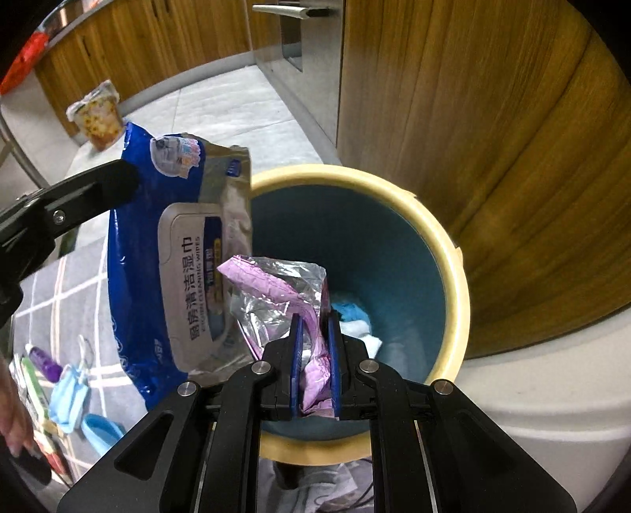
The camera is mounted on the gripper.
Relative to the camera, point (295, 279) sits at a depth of 114 mm.
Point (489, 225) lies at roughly 176 mm from the camera.
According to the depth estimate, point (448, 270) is 185 mm from the camera.
